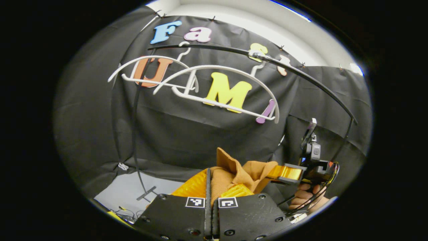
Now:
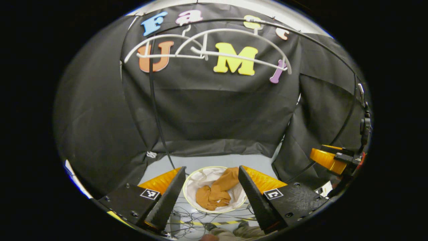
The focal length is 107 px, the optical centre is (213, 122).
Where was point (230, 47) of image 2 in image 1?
[225, 79]
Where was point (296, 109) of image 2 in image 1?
[276, 150]
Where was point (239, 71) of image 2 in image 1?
[227, 107]
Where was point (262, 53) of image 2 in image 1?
[256, 90]
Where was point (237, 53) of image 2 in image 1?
[230, 87]
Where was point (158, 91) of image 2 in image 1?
[143, 109]
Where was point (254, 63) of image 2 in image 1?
[245, 100]
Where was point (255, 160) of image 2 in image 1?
hidden
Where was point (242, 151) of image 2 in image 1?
hidden
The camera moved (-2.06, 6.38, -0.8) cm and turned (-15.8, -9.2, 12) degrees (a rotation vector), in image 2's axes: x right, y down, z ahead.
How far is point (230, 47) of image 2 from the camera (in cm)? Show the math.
Same point in image 1: (225, 79)
Lens distortion: too large to triangulate
Estimated depth: about 54.3 cm
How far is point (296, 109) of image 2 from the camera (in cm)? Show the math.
Same point in image 1: (276, 150)
Lens distortion: too large to triangulate
Estimated depth: about 79.9 cm
